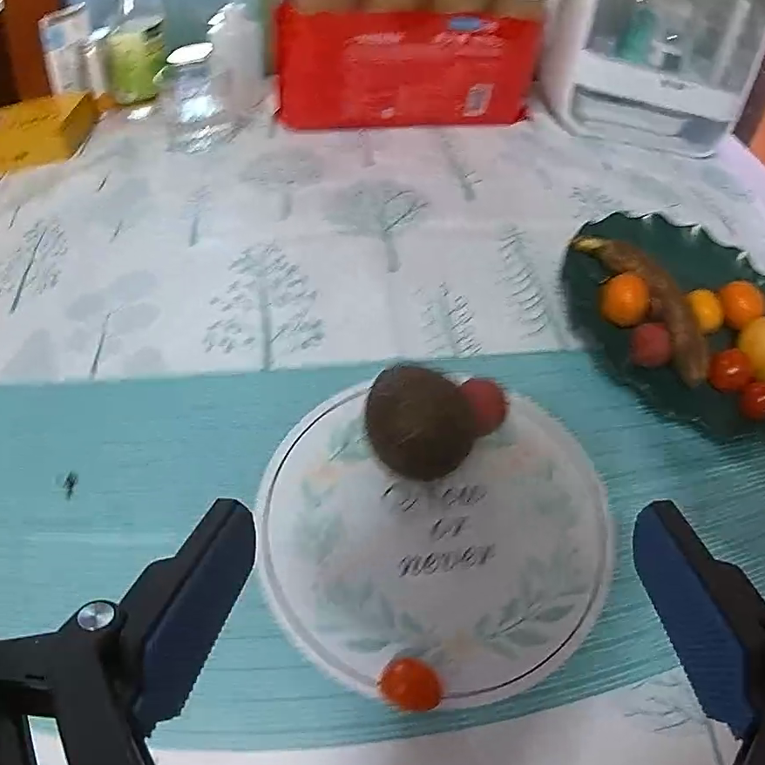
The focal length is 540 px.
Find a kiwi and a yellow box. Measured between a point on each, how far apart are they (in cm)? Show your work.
Kiwi: pixel (419, 420), depth ≈ 26.5 cm
Yellow box: pixel (46, 129), depth ≈ 43.4 cm
Difference in the image plane ≈ 51.2 cm
Depth difference = 43.4 − 26.5 = 16.9 cm
Distance = √(difference in the image plane² + depth difference²) = √(51.2² + 16.9²) = 53.9 cm
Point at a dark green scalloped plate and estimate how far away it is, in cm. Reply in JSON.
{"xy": [700, 262], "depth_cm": 45.1}
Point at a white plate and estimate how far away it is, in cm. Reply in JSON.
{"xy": [482, 573], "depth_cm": 27.1}
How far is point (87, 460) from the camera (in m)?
0.274
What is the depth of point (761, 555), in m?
0.291
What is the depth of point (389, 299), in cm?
38.7
